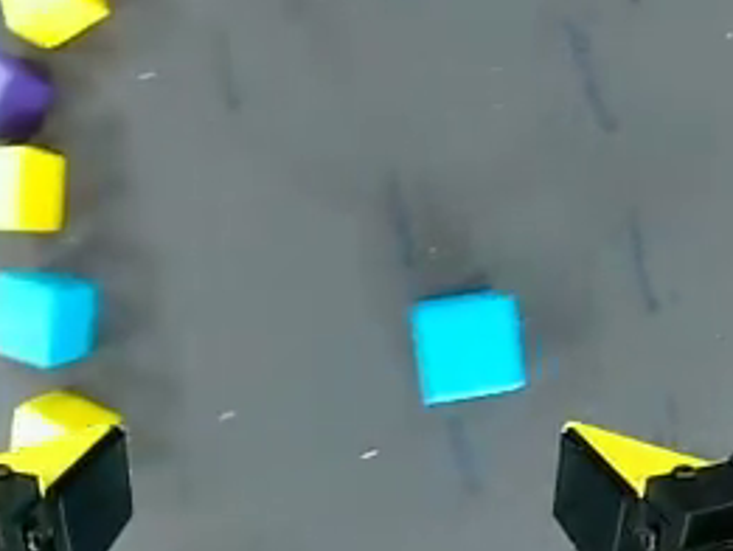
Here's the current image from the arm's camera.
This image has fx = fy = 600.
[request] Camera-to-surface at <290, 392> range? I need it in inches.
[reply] 8.4 inches
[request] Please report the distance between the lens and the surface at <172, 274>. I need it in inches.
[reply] 8.4 inches
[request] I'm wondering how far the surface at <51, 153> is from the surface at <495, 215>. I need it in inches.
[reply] 7.0 inches
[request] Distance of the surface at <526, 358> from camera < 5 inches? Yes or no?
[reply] no
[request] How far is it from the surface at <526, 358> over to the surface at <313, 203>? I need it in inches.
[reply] 3.7 inches
